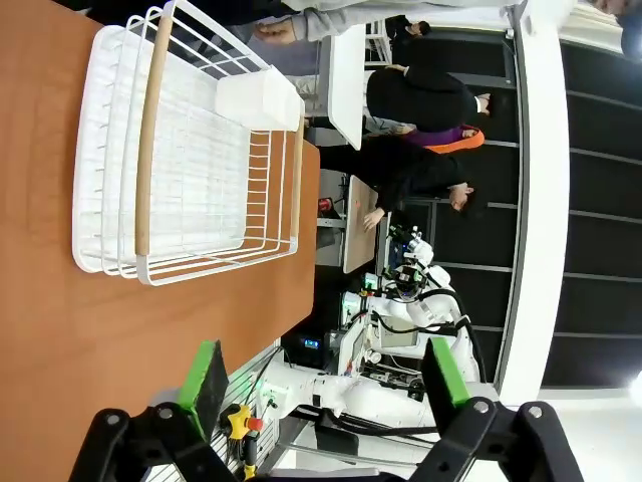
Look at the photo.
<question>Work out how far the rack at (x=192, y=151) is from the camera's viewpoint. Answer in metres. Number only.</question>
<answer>0.57</answer>
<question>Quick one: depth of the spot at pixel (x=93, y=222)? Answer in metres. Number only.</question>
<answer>0.39</answer>
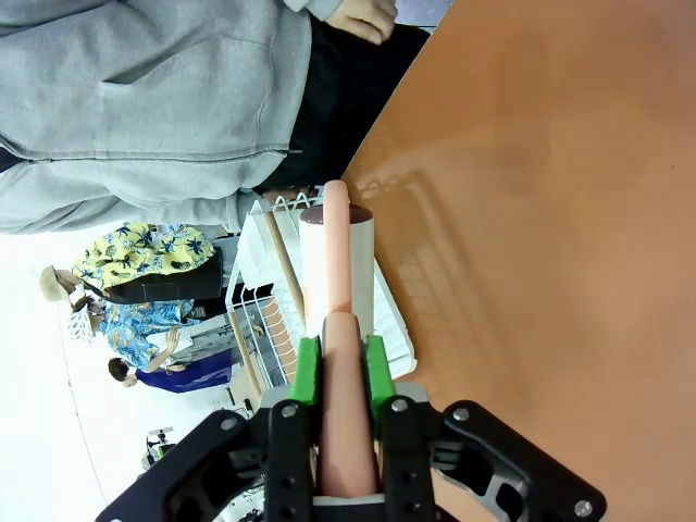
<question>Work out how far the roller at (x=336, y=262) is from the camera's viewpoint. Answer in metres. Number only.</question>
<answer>0.19</answer>
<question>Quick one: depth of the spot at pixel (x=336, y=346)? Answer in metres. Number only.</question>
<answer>0.16</answer>
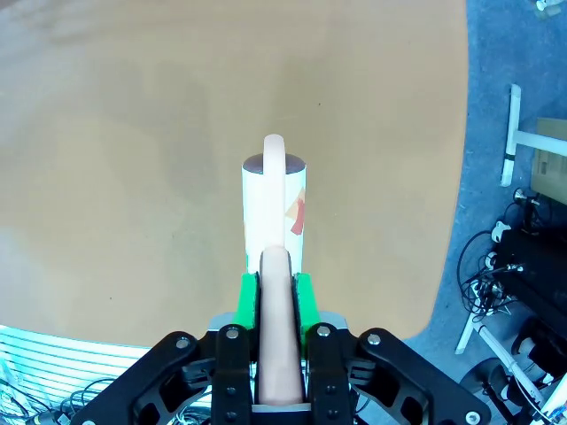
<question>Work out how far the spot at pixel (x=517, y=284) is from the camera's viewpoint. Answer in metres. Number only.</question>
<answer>1.15</answer>
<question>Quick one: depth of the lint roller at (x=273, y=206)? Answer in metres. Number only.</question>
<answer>0.20</answer>
